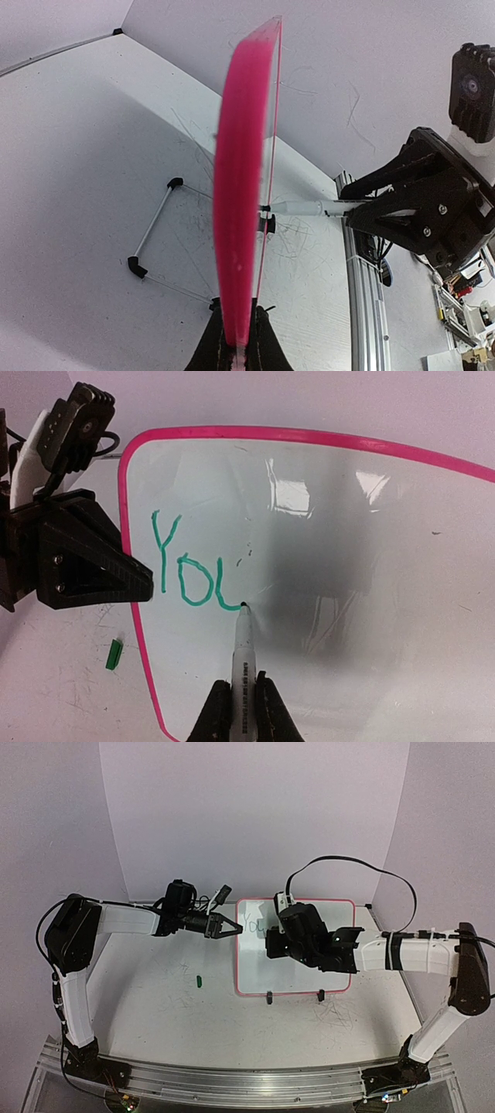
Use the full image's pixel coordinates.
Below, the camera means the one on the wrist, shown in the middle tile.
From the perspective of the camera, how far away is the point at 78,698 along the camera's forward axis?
0.28m

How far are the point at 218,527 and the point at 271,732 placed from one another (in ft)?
0.29

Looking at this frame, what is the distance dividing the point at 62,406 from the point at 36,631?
0.41 m

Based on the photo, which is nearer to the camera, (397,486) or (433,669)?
(397,486)

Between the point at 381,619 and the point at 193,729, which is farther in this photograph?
the point at 381,619

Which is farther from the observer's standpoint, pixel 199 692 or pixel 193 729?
pixel 199 692

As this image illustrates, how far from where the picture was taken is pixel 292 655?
0.14 metres

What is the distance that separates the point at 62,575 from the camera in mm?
145

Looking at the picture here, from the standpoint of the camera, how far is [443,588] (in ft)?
0.34

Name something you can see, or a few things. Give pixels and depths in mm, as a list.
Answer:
- white marker (243, 652): 107 mm

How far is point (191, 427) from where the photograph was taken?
0.11 metres

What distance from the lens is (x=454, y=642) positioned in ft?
0.37

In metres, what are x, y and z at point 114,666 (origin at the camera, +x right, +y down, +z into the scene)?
(-0.169, 0.145, 0.307)

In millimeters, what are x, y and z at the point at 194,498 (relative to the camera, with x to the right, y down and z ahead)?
(-22, -28, 123)

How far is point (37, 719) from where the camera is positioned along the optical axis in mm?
263

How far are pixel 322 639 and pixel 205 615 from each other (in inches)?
2.55

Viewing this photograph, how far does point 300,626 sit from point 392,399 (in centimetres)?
44.8

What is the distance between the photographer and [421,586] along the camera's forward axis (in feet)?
0.35
